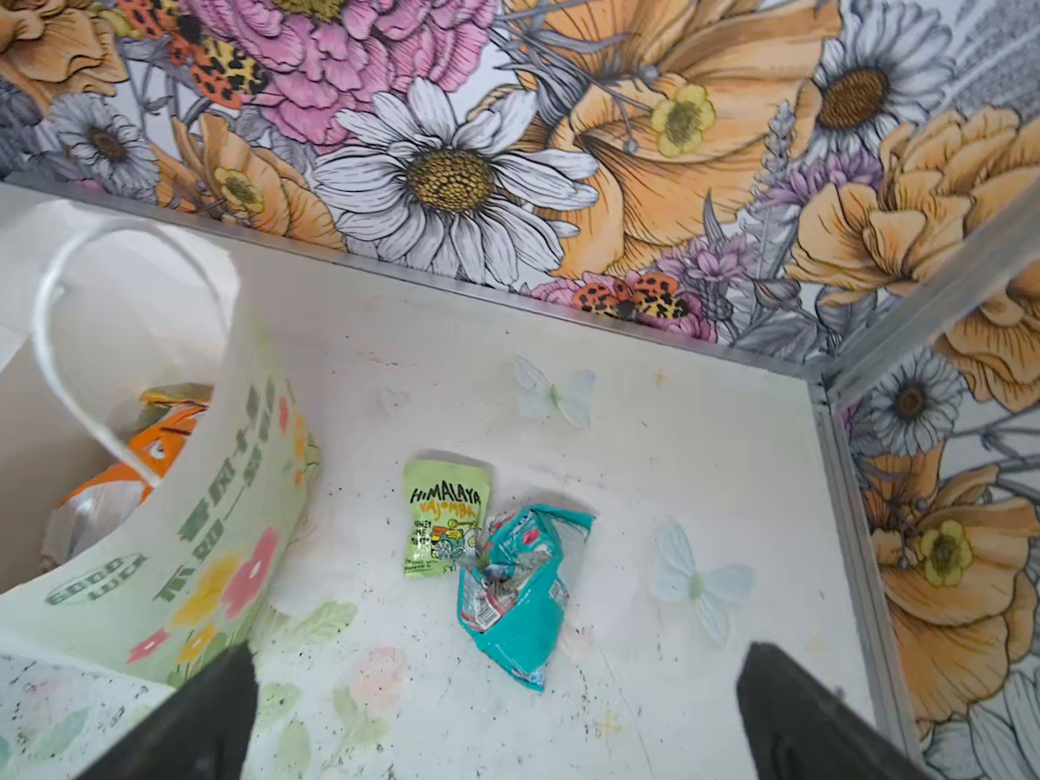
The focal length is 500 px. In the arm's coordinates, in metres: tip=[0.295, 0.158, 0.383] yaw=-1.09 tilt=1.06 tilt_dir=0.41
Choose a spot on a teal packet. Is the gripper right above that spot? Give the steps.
Teal packet: at (514, 595)
Spot straight below the gripper: (433, 730)
Offset right in the image ~ 0.058 m
Offset up in the image ~ 0.085 m
Image right, in the arm's axes = (cos(yaw), sin(yaw)) = (cos(-1.09), sin(-1.09)) = (0.462, -0.887)
Image up, in the arm's axes = (-sin(yaw), cos(yaw)) = (0.887, 0.462)
Move = offset right * image right + offset up * image up = 0.058 * (0.462, -0.887) + 0.085 * (0.887, 0.462) = (0.102, -0.012) m
Goal = tip + move = (0.295, 0.158) + (0.102, -0.012) = (0.397, 0.146) m
Distance to move = sqrt(0.102**2 + (-0.012)**2) = 0.103 m
Lined up (within 0.02 m)? 0.103 >= 0.02, so no
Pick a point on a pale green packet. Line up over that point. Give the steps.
Pale green packet: at (446, 487)
Spot straight below the gripper: (433, 730)
Offset right in the image ~ -0.001 m
Offset up in the image ~ 0.186 m
Image right, in the arm's axes = (cos(yaw), sin(yaw)) = (cos(-1.09), sin(-1.09)) = (0.462, -0.887)
Image up, in the arm's axes = (-sin(yaw), cos(yaw)) = (0.887, 0.462)
Move = offset right * image right + offset up * image up = -0.001 * (0.462, -0.887) + 0.186 * (0.887, 0.462) = (0.165, 0.087) m
Goal = tip + move = (0.295, 0.158) + (0.165, 0.087) = (0.460, 0.245) m
Distance to move = sqrt(0.165**2 + 0.087**2) = 0.187 m
Already lined up (within 0.02 m)? 0.187 >= 0.02, so no
